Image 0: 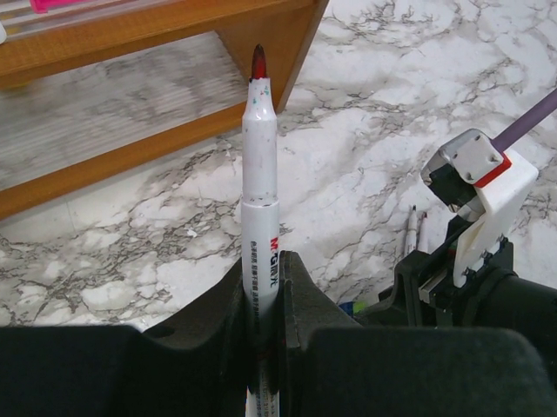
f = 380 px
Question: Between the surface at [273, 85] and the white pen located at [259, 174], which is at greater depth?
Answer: The surface at [273, 85]

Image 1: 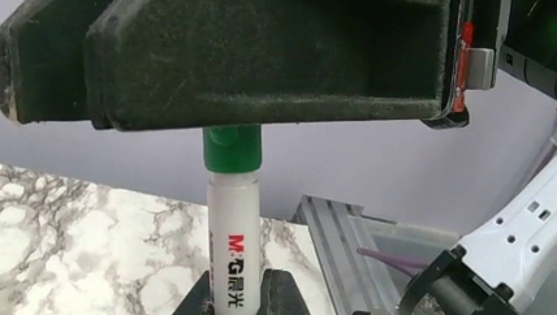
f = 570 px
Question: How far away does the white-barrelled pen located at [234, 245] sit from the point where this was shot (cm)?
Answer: Around 10.2 cm

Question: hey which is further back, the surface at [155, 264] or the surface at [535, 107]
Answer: The surface at [535, 107]

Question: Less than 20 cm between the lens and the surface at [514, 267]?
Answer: No

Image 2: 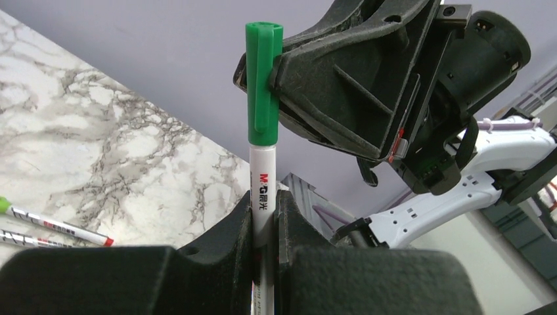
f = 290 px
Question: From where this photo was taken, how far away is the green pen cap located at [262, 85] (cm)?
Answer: Around 9.5 cm

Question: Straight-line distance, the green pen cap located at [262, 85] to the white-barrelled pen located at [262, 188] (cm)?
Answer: Around 3.7 cm

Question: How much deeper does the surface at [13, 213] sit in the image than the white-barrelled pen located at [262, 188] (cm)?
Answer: Around 17.3 cm

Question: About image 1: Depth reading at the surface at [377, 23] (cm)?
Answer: Around 11.8 cm

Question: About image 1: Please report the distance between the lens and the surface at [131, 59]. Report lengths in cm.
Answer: Around 7.4 cm

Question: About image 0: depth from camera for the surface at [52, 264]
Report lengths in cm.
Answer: Around 30.4 cm

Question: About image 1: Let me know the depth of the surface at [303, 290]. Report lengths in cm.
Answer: Around 59.2 cm

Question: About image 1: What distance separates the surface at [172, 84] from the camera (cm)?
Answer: Around 8.0 cm

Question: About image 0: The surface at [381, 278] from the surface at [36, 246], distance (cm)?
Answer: Around 30.3 cm

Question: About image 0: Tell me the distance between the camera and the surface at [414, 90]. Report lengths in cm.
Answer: Around 44.8 cm

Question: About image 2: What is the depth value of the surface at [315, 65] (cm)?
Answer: Around 10.4 cm

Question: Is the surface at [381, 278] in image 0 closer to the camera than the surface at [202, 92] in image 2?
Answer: Yes

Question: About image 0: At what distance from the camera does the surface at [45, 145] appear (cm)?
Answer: Around 33.2 cm

